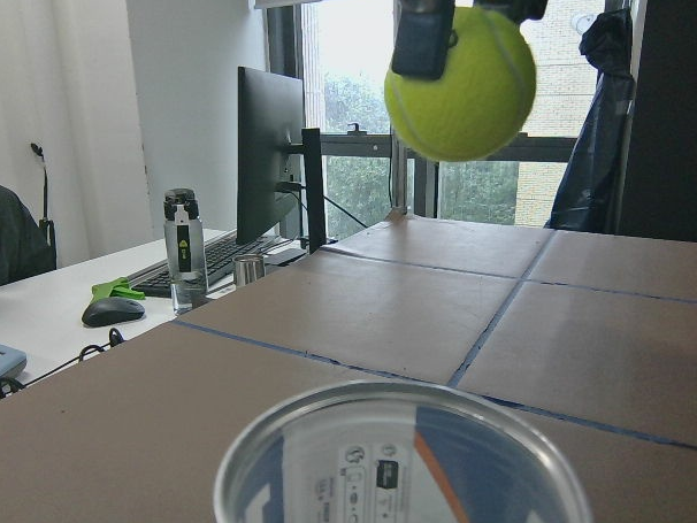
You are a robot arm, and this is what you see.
Relative to point (x=174, y=307), how far back does point (x=221, y=241) sit? A rough figure will do. Reply in plain English.
Answer: Measured from the camera, point (x=221, y=241) sits behind point (x=174, y=307) by 0.48 meters.
I'm trying to tell which is farther from the camera, point (x=540, y=306) or point (x=260, y=262). Reply in plain English.
Answer: Depth comparison of point (x=540, y=306) and point (x=260, y=262): the farther is point (x=260, y=262).
If you stretched a string from point (x=221, y=241) straight to point (x=251, y=218), how long would it be? A rough figure will do. Reply in plain English.
Answer: The Euclidean distance from point (x=221, y=241) to point (x=251, y=218) measures 0.51 meters.
What's the z-distance of point (x=251, y=218) from the camera? A rough figure will do. Reply in plain English.
Answer: The z-distance from the camera to point (x=251, y=218) is 1.02 meters.
Could you work out the distance between point (x=641, y=240) and point (x=260, y=262)? A rough figure will do. Reply in plain English.
Answer: Point (x=641, y=240) and point (x=260, y=262) are 0.80 meters apart.
I need the actual distance from point (x=174, y=307) to point (x=630, y=258), not the on-screen one. A rough figure will do. Reply in plain English.
Answer: The vector from point (x=174, y=307) to point (x=630, y=258) has a length of 0.87 meters.
What depth would a depth sensor at the camera report for point (x=641, y=240)? A rough figure will do. Reply in plain English.
Answer: Looking through the camera, point (x=641, y=240) is about 1.14 meters away.
